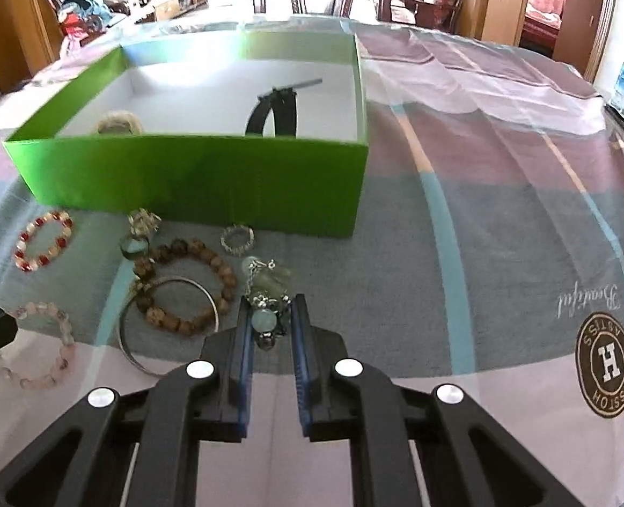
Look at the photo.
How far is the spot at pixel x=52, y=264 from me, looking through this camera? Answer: About 18.9 cm from the camera.
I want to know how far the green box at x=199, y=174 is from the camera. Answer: About 17.9 cm from the camera.
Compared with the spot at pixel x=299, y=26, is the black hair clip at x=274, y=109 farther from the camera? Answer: No
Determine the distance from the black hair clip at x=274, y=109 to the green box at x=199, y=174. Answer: Close to 6.2 cm.
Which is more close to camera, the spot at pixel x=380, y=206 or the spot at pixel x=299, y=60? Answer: Should be the spot at pixel x=380, y=206.
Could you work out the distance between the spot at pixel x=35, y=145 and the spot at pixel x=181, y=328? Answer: Somewhere around 16.9 cm.
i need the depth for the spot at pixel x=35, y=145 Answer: Roughly 16.3 cm.
